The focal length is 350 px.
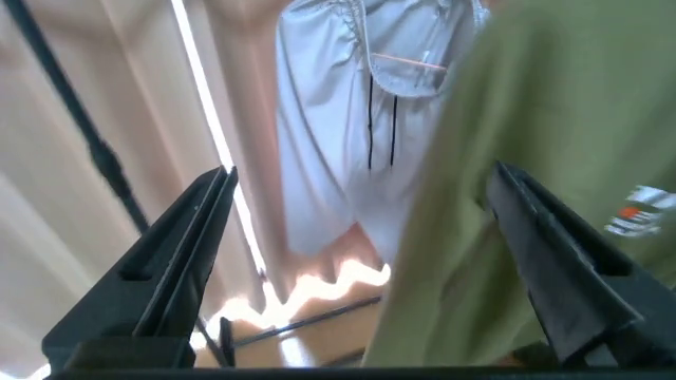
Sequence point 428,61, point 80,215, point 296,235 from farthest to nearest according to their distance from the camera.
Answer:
point 296,235, point 80,215, point 428,61

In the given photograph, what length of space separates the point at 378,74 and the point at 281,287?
0.848 metres

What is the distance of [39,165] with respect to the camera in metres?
0.688

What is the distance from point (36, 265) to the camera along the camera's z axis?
2.899ft

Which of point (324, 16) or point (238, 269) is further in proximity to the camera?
point (238, 269)

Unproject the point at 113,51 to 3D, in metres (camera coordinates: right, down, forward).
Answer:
(-0.394, -0.251, 0.628)

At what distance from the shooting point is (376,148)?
652 millimetres

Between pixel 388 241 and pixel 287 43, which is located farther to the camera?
pixel 388 241

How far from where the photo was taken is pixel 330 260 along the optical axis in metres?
1.172

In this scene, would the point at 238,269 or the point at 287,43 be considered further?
the point at 238,269

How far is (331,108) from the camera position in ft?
2.143

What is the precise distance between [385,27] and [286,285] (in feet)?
2.936

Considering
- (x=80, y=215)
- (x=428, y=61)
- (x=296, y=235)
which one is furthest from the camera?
(x=296, y=235)

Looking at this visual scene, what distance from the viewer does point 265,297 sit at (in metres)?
1.198

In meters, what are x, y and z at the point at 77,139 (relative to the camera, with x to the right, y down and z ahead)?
(-0.522, -0.103, 0.714)

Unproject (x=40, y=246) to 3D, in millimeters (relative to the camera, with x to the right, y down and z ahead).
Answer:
(-684, 132, 818)

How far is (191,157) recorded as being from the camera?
78.8cm

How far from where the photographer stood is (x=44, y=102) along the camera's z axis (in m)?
0.643

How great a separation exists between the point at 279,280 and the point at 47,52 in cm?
87.6

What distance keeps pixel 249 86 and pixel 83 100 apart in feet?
0.974

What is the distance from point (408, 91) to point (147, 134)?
557 mm

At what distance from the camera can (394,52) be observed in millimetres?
571

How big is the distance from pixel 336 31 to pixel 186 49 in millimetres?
267
